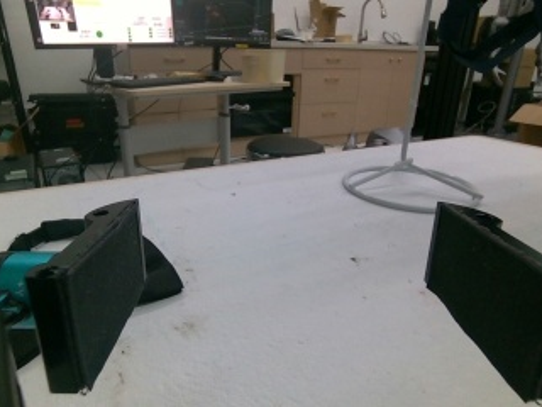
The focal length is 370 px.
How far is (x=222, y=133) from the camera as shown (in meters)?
2.055

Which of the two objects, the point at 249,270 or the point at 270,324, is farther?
the point at 249,270

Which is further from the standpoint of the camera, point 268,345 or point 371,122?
point 371,122

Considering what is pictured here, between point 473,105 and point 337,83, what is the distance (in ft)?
4.424

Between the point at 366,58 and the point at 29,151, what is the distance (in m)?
2.584

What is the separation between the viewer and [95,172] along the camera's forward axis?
2406 millimetres

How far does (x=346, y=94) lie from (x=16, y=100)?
7.844 ft

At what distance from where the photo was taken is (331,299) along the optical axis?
0.219 m

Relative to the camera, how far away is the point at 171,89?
138.0cm

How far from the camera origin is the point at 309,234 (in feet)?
0.967

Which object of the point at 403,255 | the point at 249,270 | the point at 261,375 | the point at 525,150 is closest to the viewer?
the point at 261,375

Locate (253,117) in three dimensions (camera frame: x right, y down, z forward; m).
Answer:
(-0.141, -0.659, 2.835)

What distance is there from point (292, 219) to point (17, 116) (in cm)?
263.3

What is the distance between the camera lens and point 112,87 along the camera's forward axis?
1.406m

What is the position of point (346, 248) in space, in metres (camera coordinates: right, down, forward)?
(0.056, 0.033, 0.277)

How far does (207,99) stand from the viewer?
2.538 m

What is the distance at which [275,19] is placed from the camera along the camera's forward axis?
2.814 m
